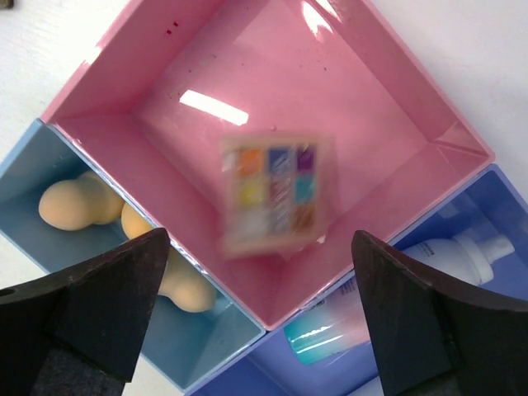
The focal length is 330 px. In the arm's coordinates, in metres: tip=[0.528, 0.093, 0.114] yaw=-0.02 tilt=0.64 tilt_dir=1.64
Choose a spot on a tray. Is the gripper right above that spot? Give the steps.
Tray: pixel (82, 99)
Going straight down, the gripper lands at: (272, 193)
Error right in the picture ~ -0.094 m
Error up in the picture ~ 0.063 m
Picture right, in the arm's axes = (cos(yaw), sin(yaw)) = (cos(-0.02), sin(-0.02)) = (1.000, -0.020)
Picture up, in the arm's axes = (-sin(yaw), cos(yaw)) = (0.020, 1.000)
Move = error right * picture right + error up * picture up = -0.094 * (1.000, -0.020) + 0.063 * (0.020, 1.000) = (-0.093, 0.065) m
New position = tip + move = (0.528, 0.093) + (-0.093, 0.065) = (0.435, 0.158) m
Length of the move = sqrt((-0.093)**2 + 0.065**2) = 0.113 m
Lined up (within 0.02 m)? 0.113 >= 0.02, so no
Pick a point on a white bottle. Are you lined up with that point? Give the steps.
White bottle: pixel (461, 247)
Going straight down, the gripper lands at: (272, 193)
Error right in the picture ~ 0.123 m
Error up in the picture ~ -0.026 m
Picture right, in the arm's axes = (cos(yaw), sin(yaw)) = (cos(-0.02), sin(-0.02)) = (1.000, -0.020)
Picture up, in the arm's axes = (-sin(yaw), cos(yaw)) = (0.020, 1.000)
Move = error right * picture right + error up * picture up = 0.123 * (1.000, -0.020) + (-0.026) * (0.020, 1.000) = (0.122, -0.028) m
New position = tip + move = (0.528, 0.093) + (0.122, -0.028) = (0.650, 0.065) m
Length of the move = sqrt(0.122**2 + (-0.028)**2) = 0.125 m
Lined up (within 0.02 m)? 0.125 >= 0.02, so no
